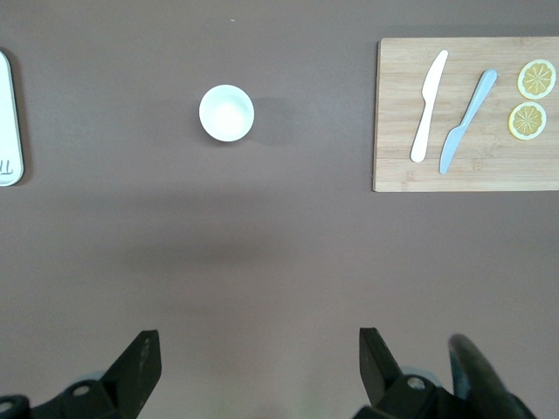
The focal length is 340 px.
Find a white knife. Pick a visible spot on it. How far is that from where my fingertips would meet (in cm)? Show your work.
Where the fingertips would meet: at (259, 333), depth ≈ 16.4 cm
White knife: at (430, 89), depth ≈ 52.7 cm
Forward = object depth − fingertip depth = 52.7 − 16.4 = 36.3 cm
Right of the fingertips ≈ 24.4 cm
Down from the fingertips ≈ -25.0 cm
Distance = √(forward² + right² + down²) = √(36.3² + 24.4² + (-25.0)²) = 50.4 cm
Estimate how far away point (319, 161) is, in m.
0.561
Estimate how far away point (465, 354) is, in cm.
12.1
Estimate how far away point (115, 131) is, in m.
0.550
